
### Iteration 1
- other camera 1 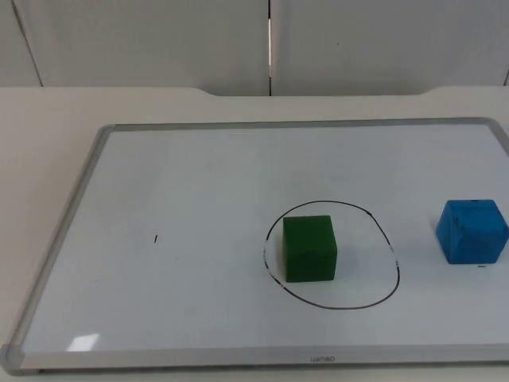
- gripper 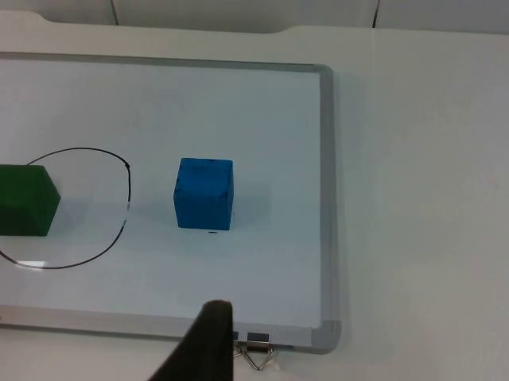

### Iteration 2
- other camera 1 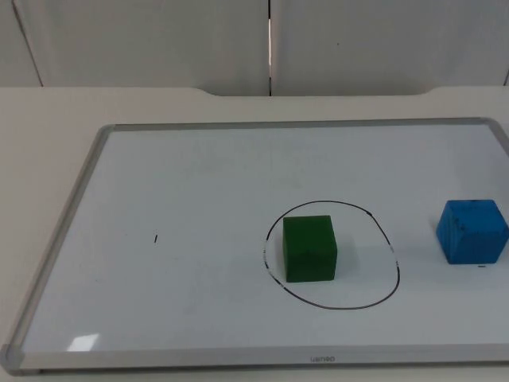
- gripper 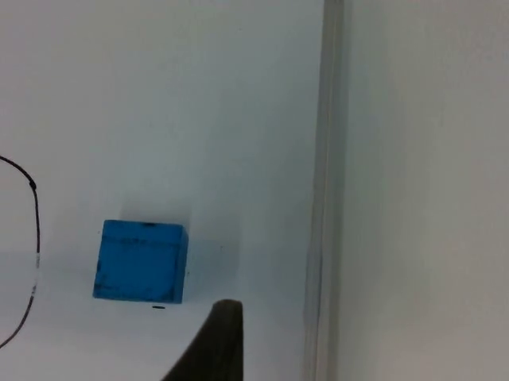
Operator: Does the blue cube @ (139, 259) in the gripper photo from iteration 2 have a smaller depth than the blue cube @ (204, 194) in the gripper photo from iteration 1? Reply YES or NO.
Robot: YES
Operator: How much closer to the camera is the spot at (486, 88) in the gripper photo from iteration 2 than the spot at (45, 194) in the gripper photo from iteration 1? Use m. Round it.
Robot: 0.06m
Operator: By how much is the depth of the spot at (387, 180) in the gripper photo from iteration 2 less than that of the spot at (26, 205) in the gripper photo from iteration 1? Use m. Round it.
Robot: 0.06m
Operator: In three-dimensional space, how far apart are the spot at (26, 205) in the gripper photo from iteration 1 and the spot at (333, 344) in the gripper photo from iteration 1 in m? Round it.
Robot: 0.29m
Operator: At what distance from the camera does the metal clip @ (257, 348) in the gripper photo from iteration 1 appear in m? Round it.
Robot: 0.39m
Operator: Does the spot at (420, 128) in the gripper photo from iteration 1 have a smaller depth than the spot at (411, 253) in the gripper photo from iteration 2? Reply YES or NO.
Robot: NO
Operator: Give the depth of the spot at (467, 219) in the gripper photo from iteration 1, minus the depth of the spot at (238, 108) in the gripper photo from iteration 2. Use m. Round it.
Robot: 0.10m
